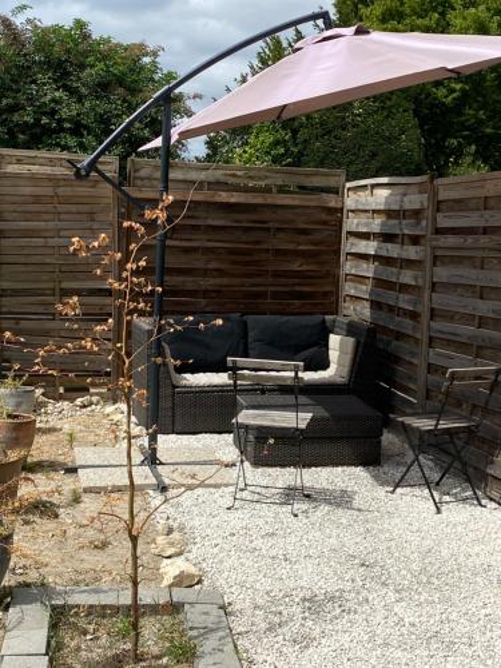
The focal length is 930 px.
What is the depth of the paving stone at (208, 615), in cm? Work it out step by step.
Edges: (185, 617), (226, 616)
True size ~ 17.7 cm
Apparent size = sqrt((226 - 185)**2 + (617 - 616)**2) = 41 px
Distance from the camera = focal length * true size / apparent size = 930 * 17.7 / 41 = 401.5 cm
